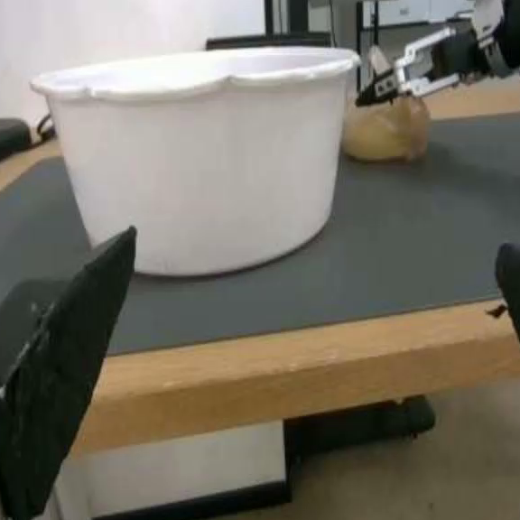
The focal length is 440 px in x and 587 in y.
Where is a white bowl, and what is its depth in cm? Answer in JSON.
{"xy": [207, 149], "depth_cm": 24.9}
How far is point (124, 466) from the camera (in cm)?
104.2
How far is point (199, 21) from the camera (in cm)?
78.4
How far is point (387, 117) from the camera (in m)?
0.441
